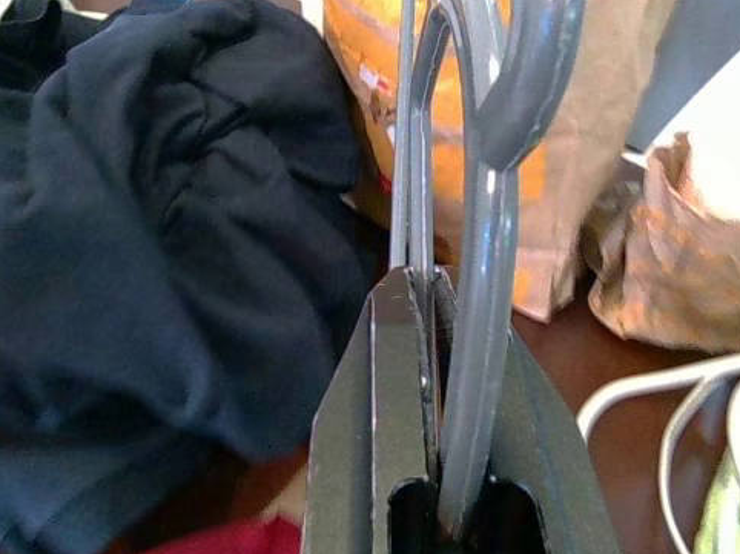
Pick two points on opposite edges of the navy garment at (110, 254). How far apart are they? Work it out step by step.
Real size: about 21.1 cm
Endpoints: (90, 38), (136, 520)
Size in the image = sqrt((136 - 90)^2 + (520 - 38)^2) = 484 px
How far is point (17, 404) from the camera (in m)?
0.21
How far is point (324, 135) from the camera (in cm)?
33.6
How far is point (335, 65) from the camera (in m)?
0.36
